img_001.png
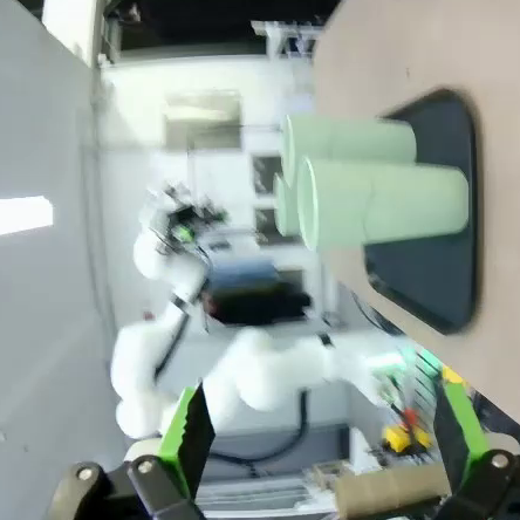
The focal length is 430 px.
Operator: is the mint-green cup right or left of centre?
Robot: right
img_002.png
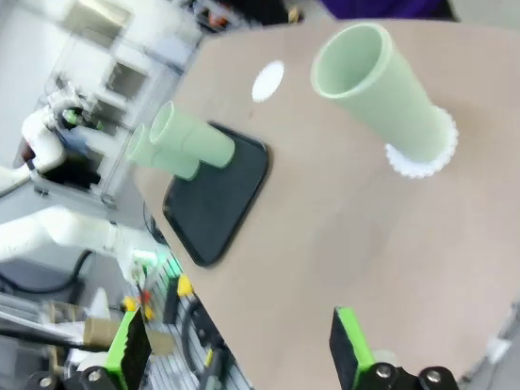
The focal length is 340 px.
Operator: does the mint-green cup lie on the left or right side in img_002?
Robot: left
